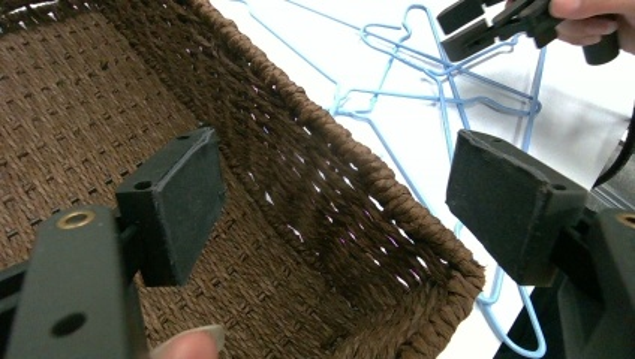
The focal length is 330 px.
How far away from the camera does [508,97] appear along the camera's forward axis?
1.163 feet

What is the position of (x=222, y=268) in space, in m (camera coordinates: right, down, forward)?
(-0.060, 0.056, 0.203)

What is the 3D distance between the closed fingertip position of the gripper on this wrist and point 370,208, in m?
0.032

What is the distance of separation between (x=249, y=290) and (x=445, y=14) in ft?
1.059

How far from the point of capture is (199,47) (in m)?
0.178

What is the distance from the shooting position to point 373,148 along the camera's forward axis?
282 millimetres

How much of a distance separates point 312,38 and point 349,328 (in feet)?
0.932

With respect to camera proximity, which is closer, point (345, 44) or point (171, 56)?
point (171, 56)

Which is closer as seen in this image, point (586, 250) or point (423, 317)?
point (586, 250)

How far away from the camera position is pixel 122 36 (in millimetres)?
291

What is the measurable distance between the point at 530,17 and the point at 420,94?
10.7 cm

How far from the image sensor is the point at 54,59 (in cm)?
26.5

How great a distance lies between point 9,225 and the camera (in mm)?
196

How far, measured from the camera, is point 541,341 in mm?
215

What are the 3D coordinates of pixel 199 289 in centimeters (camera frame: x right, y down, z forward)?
(-7.1, 6.6, 19.5)

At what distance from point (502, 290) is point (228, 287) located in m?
0.193

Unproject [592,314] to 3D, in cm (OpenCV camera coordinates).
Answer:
(5.3, 2.6, 6.3)

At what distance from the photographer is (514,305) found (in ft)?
0.755

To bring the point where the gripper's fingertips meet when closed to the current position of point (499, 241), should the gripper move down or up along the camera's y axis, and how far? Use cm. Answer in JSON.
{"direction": "down", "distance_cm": 2.1}

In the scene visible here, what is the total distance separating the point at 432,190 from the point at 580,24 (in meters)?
0.182

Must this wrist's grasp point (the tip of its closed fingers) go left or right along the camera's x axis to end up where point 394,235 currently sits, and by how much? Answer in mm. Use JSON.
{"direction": "right", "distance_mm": 25}

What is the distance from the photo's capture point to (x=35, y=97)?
0.799 feet

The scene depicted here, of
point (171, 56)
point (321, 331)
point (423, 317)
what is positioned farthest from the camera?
point (171, 56)

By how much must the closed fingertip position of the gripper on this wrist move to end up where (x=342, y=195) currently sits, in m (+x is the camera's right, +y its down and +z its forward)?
(0.006, 0.011, 0.036)

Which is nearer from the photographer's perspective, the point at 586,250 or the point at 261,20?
the point at 586,250

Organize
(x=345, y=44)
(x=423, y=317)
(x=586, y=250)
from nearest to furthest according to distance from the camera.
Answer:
(x=586, y=250) → (x=423, y=317) → (x=345, y=44)

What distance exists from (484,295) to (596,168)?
0.680 feet
